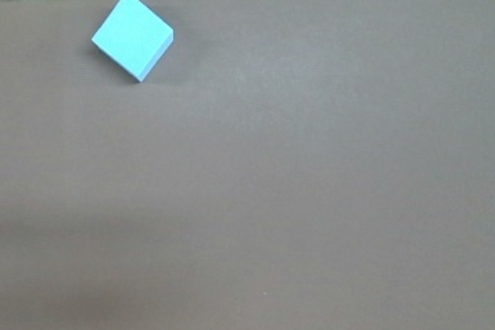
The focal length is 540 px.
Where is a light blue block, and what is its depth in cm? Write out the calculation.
Position in the image: (132, 36)
Edges: (108, 15), (160, 57)
Apparent span = √((160 - 108)² + (57 - 15)²) = 67 px
Actual span ≈ 6.5 cm
Depth = focal length × actual span / apparent span = 540 × 6.5 / 67 = 52.4 cm
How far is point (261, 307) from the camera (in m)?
0.655
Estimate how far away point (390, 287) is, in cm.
64.9
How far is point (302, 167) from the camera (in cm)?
62.2
